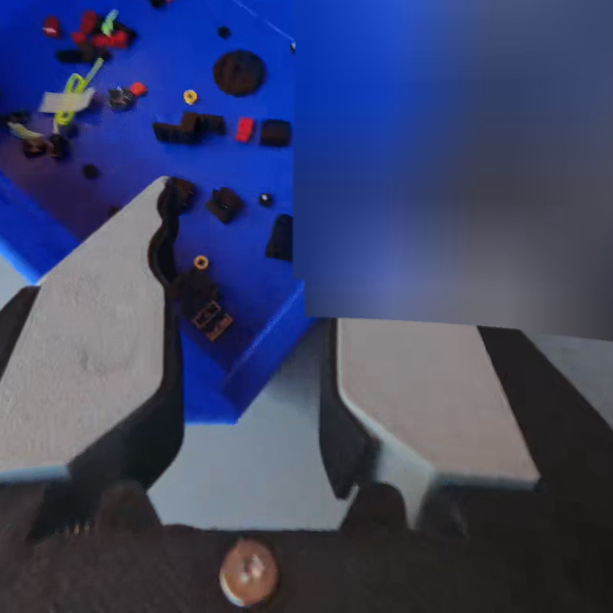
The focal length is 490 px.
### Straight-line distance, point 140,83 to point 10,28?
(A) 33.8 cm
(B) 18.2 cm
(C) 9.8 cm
(C) 9.8 cm

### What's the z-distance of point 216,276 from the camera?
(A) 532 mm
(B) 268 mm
(B) 268 mm

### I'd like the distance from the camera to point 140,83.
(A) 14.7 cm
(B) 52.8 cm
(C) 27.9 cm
(C) 27.9 cm

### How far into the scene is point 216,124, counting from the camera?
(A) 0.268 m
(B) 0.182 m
(A) 0.268 m

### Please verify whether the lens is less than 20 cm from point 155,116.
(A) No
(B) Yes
(A) No

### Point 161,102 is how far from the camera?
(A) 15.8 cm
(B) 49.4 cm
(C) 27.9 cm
(C) 27.9 cm

